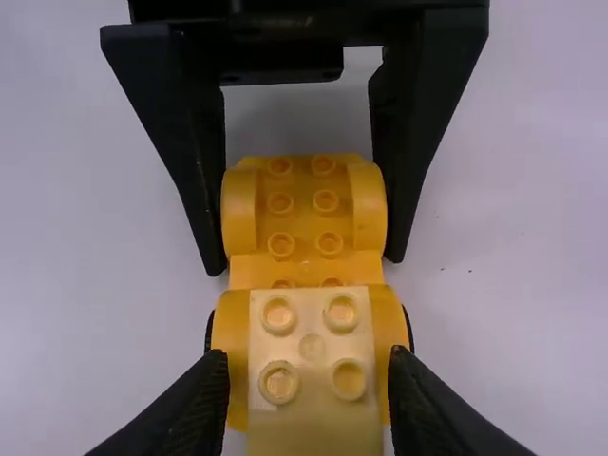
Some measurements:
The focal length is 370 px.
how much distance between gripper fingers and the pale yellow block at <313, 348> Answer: Around 0.6 centimetres.
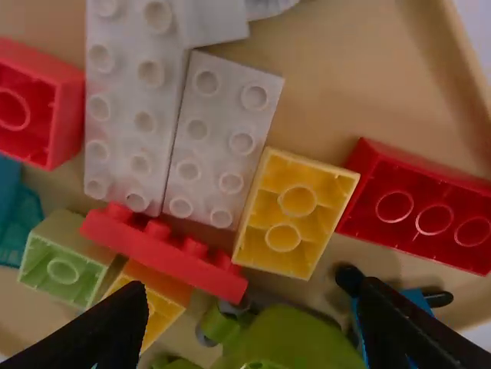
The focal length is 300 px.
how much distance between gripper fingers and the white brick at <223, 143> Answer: Around 5.3 centimetres.
